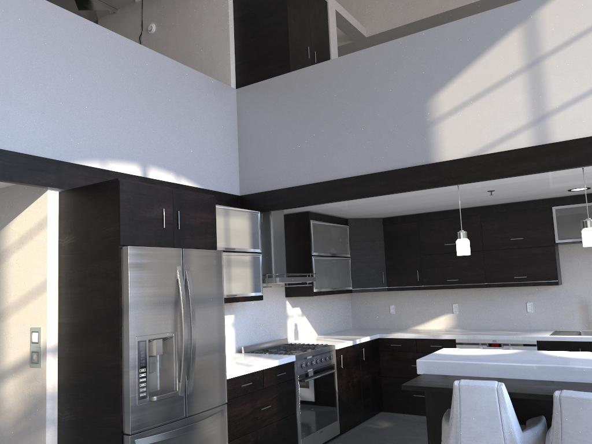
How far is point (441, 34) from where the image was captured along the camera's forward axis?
4079 mm

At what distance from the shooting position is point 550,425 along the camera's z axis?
9.74 feet

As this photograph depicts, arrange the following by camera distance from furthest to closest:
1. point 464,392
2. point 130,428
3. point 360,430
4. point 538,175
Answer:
point 360,430
point 538,175
point 130,428
point 464,392

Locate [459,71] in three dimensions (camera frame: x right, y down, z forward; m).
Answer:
(1.27, -1.23, 3.98)

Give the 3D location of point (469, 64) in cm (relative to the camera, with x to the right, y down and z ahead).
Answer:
(133, -127, 394)

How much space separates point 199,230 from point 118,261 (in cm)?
72

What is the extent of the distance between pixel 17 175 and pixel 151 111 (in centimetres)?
132

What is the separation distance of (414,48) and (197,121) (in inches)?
78.3

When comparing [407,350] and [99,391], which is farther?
[407,350]

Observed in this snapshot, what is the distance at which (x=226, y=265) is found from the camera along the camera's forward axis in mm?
4279

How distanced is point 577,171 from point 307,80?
95.4 inches

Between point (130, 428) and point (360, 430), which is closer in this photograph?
point (130, 428)

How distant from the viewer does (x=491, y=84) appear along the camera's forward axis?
384cm

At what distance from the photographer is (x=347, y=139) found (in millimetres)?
4471

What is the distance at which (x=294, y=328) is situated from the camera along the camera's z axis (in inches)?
224

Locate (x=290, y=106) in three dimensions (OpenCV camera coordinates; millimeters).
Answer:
(-52, -1160, 4823)

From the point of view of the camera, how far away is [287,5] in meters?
4.98

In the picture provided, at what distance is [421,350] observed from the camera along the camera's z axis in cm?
567

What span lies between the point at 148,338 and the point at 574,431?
7.57 feet

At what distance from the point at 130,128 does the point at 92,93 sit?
1.24 ft

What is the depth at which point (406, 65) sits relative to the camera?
4.22m

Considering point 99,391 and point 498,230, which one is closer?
point 99,391

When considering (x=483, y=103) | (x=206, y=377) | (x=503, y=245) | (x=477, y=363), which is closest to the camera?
(x=477, y=363)
